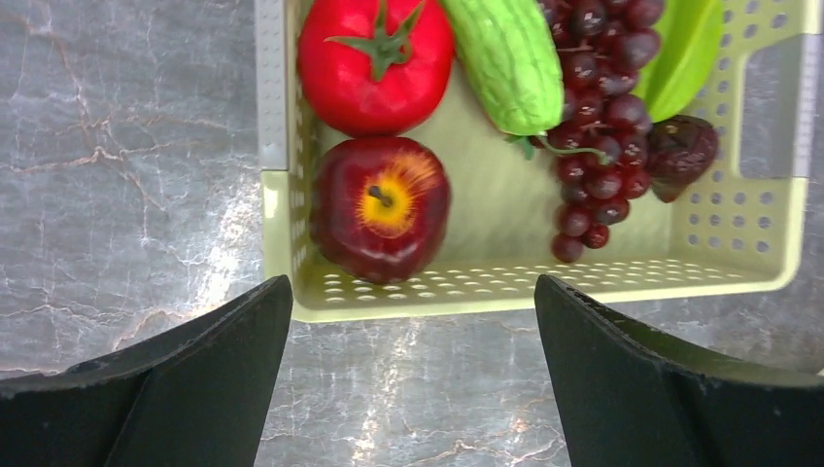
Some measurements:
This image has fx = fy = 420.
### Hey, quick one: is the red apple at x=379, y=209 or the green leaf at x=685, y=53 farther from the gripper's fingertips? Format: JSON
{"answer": "green leaf"}

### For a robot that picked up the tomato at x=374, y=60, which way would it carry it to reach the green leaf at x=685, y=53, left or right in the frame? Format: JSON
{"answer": "right"}

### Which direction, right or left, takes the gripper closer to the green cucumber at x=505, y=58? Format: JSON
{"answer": "right"}

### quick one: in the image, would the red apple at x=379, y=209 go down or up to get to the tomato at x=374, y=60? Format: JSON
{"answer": "up"}

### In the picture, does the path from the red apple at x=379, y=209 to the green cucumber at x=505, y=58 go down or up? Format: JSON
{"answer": "up"}

